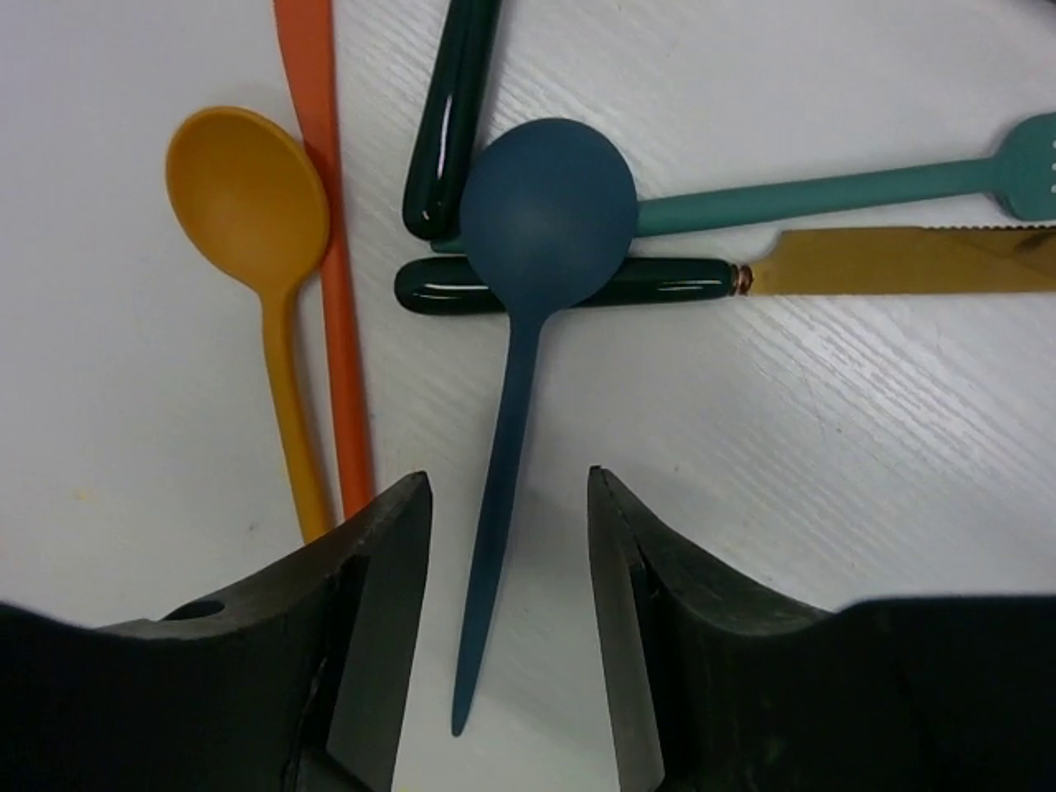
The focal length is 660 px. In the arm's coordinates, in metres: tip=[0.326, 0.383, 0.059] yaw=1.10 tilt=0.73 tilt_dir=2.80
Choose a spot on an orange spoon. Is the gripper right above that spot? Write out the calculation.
Orange spoon: pixel (353, 428)
Spot straight below the gripper: (521, 461)
Error right in the image ≈ -0.045 m
Error up in the image ≈ 0.009 m
Image right, in the arm's axes = (cos(yaw), sin(yaw)) = (cos(1.10), sin(1.10)) = (0.454, 0.891)
Image up, in the arm's axes = (-sin(yaw), cos(yaw)) = (-0.891, 0.454)
Move = error right × image right + error up × image up = -0.045 × (0.454, 0.891) + 0.009 × (-0.891, 0.454) = (-0.028, -0.036) m
New position = tip + move = (0.326, 0.383) + (-0.028, -0.036) = (0.298, 0.347) m
Length of the move = √((-0.028)² + (-0.036)²) = 0.046 m
Lined up (within 0.02 m)? 0.046 ≥ 0.02, so no
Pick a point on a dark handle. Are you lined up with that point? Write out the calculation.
Dark handle: pixel (446, 141)
Spot straight below the gripper: (521, 461)
Error right in the image ≈ -0.014 m
Error up in the image ≈ 0.078 m
Image right, in the arm's axes = (cos(yaw), sin(yaw)) = (cos(1.10), sin(1.10)) = (0.454, 0.891)
Image up, in the arm's axes = (-sin(yaw), cos(yaw)) = (-0.891, 0.454)
Move = error right × image right + error up × image up = -0.014 × (0.454, 0.891) + 0.078 × (-0.891, 0.454) = (-0.076, 0.023) m
New position = tip + move = (0.326, 0.383) + (-0.076, 0.023) = (0.250, 0.406) m
Length of the move = √((-0.076)² + 0.023²) = 0.079 m
Lined up (within 0.02 m)? 0.079 ≥ 0.02, so no
